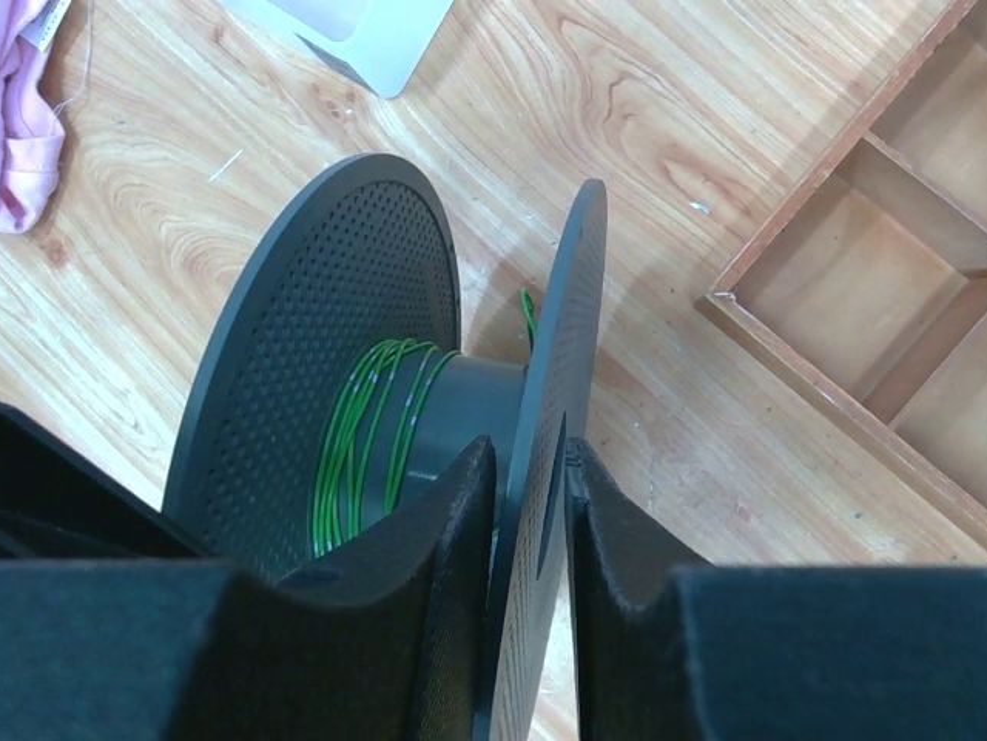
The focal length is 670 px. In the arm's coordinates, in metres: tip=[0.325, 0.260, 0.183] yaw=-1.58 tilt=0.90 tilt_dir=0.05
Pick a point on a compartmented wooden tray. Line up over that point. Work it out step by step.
Compartmented wooden tray: at (967, 289)
Where the gripper would land: (533, 453)
Offset right in the image ≈ 0.171 m
Offset up in the image ≈ 0.058 m
Image right, in the arm's axes = (cos(yaw), sin(yaw)) = (cos(-1.58), sin(-1.58)) = (-0.009, -1.000)
Image up, in the arm's axes = (-sin(yaw), cos(yaw)) = (1.000, -0.009)
Move = offset right · image right + offset up · image up = 0.171 · (-0.009, -1.000) + 0.058 · (1.000, -0.009) = (0.056, -0.172) m
Target = tip + move = (0.325, 0.260) + (0.056, -0.172) = (0.381, 0.088) m
Distance to move = √(0.056² + (-0.172)²) = 0.181 m
Lined up already (within 0.02 m)? 0.181 ≥ 0.02, so no
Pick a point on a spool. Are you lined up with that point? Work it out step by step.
Spool: at (346, 286)
Where the gripper would land: (533, 453)
Offset right in the image ≈ -0.056 m
Offset up in the image ≈ 0.042 m
Image right, in the arm's axes = (cos(yaw), sin(yaw)) = (cos(-1.58), sin(-1.58)) = (-0.009, -1.000)
Image up, in the arm's axes = (-sin(yaw), cos(yaw)) = (1.000, -0.009)
Move = offset right · image right + offset up · image up = -0.056 · (-0.009, -1.000) + 0.042 · (1.000, -0.009) = (0.043, 0.056) m
Target = tip + move = (0.325, 0.260) + (0.043, 0.056) = (0.368, 0.316) m
Distance to move = √(0.043² + 0.056²) = 0.071 m
Lined up (within 0.02 m)? 0.071 ≥ 0.02, so no
